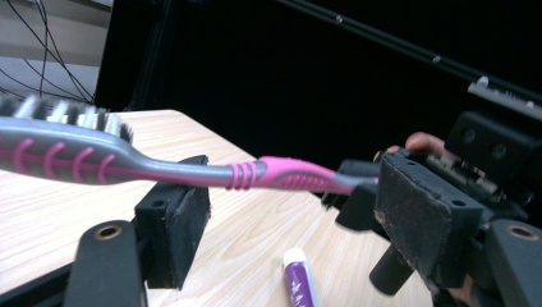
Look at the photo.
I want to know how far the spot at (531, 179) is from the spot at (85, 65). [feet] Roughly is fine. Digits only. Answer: 6
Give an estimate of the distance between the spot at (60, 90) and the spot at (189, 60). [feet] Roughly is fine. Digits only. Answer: 3
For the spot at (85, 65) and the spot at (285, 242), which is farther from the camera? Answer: spot at (85, 65)
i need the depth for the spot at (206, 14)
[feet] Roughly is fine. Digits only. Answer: 4
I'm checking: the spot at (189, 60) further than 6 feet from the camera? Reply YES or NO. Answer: NO
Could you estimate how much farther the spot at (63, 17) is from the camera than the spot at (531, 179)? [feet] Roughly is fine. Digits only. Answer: 4
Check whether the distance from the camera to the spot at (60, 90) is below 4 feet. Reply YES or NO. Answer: NO
